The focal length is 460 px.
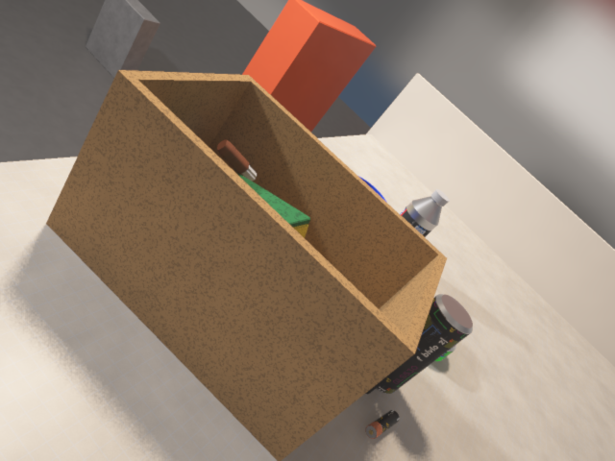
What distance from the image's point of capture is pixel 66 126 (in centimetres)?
196.9

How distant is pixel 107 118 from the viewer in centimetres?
36.5

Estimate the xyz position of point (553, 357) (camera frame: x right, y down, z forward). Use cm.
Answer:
(52.0, 27.0, 98.2)

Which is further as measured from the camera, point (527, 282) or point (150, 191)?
point (527, 282)

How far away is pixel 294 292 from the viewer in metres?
0.34

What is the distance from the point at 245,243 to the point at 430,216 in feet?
1.67

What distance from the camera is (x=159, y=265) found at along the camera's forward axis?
0.39 meters

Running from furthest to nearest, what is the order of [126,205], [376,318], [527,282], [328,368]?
1. [527,282]
2. [126,205]
3. [328,368]
4. [376,318]

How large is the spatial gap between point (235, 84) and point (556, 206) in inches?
39.72

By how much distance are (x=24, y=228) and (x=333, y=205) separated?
30.1 centimetres

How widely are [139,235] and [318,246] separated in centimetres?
21.7

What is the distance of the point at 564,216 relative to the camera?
46.88 inches

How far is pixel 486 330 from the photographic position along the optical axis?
0.87 metres

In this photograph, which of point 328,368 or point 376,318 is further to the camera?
point 328,368

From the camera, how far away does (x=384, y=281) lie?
1.708 feet

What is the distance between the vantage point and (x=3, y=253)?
1.246ft

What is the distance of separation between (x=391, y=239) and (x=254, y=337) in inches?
8.01

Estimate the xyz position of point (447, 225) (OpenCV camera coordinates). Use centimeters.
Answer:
(36.0, -1.4, 119.4)

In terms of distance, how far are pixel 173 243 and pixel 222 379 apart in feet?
0.41

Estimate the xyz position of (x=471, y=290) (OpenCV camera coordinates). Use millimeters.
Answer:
(343, 126, 969)

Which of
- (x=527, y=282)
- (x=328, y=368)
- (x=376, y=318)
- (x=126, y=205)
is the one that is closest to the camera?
(x=376, y=318)

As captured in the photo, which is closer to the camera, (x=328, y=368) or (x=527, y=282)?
(x=328, y=368)

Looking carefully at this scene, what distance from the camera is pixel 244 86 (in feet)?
1.68
